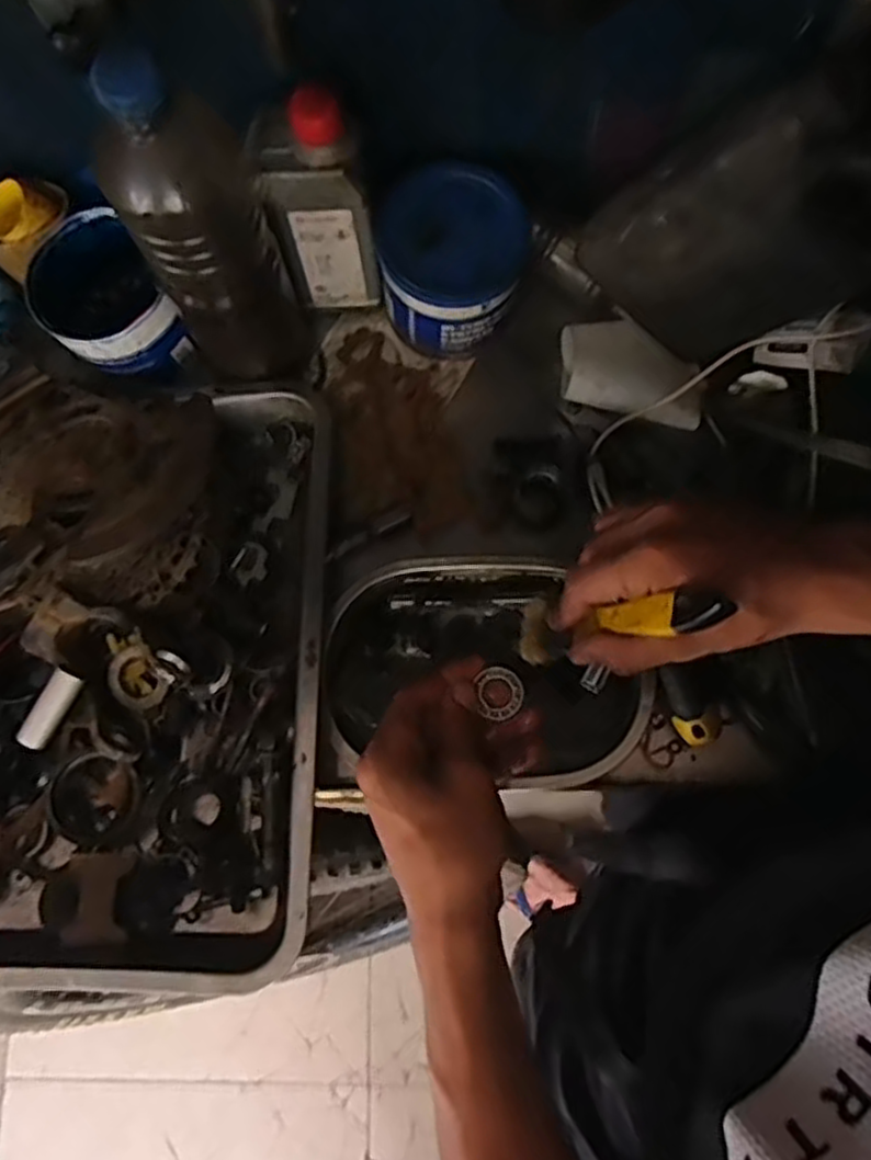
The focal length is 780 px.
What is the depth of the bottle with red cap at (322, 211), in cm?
53.3
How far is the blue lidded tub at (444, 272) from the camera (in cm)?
57.2
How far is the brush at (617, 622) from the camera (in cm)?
43.1
